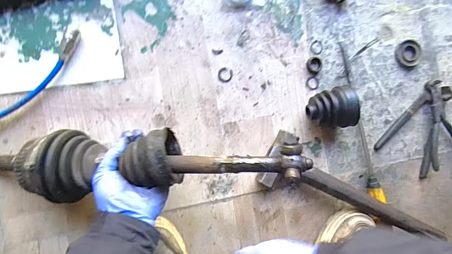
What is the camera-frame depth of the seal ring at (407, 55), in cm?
60.9
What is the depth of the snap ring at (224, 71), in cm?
54.7
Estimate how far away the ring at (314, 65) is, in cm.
57.0
